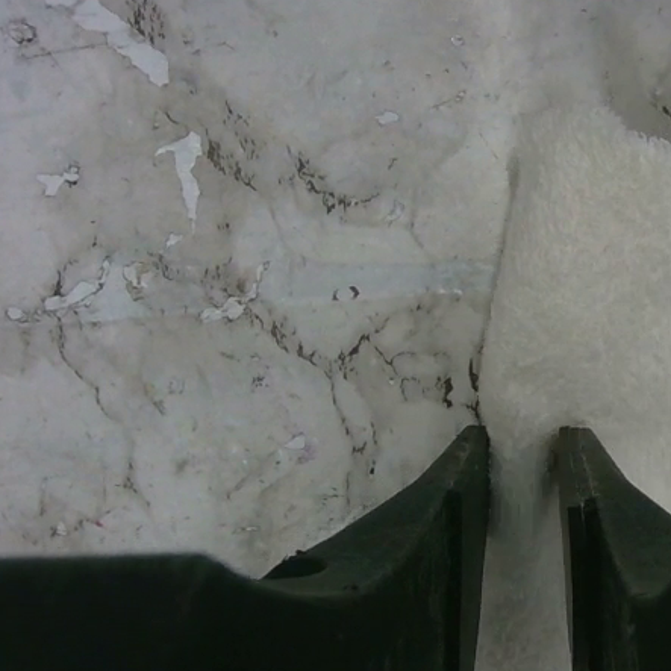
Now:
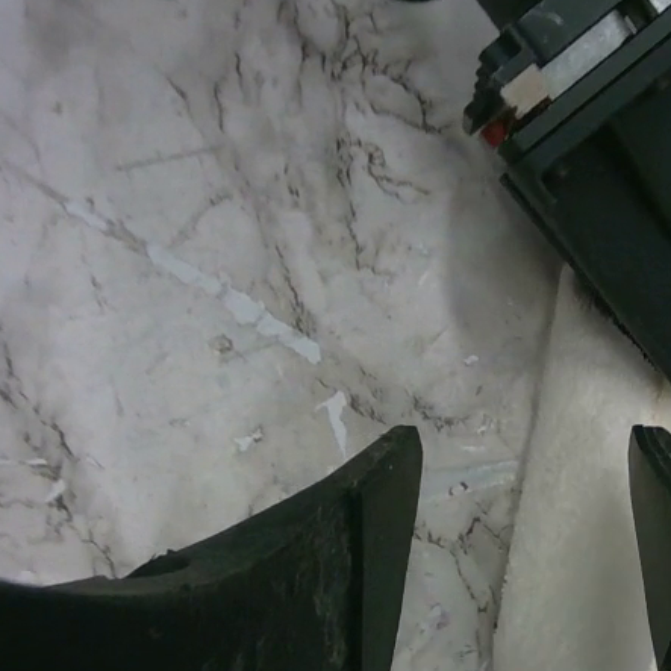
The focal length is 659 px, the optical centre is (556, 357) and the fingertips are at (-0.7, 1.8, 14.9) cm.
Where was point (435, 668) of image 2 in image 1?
[290, 508]
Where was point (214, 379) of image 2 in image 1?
[9, 84]
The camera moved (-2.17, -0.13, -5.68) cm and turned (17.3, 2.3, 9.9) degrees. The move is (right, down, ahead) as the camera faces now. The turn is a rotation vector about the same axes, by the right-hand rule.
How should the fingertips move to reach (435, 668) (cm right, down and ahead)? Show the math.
Match in image 1: (290, 508)
Lens distortion: small
Corrected for the turn = (290, 508) rotated by (-17.3, -2.3, -9.9) degrees = (272, 801)
Parallax in x = 272 - 435 = -163 px
Pixels from centre = 272 - 556 = -284 px
Depth = (focal length * move right - pixels from centre * move ahead) / parallax = (659 * (-2.17) - (-284) * (-5.68)) / (-163) = (-1430.03 - 1613.12) / (-163) = -3043.15 / (-163) = 18.7 cm
Right of the camera = (x - centre x) * depth / focal length = (435 - 556) * 18.7 / 659 = -3.4 cm
Down from the camera = (y - centre y) * depth / focal length = (668 - 357) * 18.7 / 659 = 8.8 cm
Offset = (right, down, depth) - fingertips = (-3.4, 8.8, 18.7) - (-0.7, 1.8, 14.9) = (-2.7, 7.0, 3.8) cm
Between the fingers? no
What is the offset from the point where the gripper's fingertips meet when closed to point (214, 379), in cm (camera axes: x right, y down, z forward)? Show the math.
Match in image 1: (9, 84)
Lens distortion: small
Corrected for the turn = (9, 84) rotated by (-17.3, -2.3, -9.9) degrees = (-27, 386)
Parallax in x = -27 - 214 = -241 px
Pixels from centre = -27 - 556 = -583 px
Depth = (focal length * move right - pixels from centre * move ahead) / parallax = (659 * (-2.17) - (-583) * (-5.68)) / (-241) = (-1430.03 - 3311.44) / (-241) = -4741.47 / (-241) = 19.7 cm
Right of the camera = (x - centre x) * depth / focal length = (214 - 556) * 19.7 / 659 = -10.2 cm
Down from the camera = (y - centre y) * depth / focal length = (379 - 357) * 19.7 / 659 = 0.7 cm
Offset = (right, down, depth) - fingertips = (-10.2, 0.7, 19.7) - (-0.7, 1.8, 14.9) = (-9.5, -1.1, 4.8) cm
Between the fingers? no
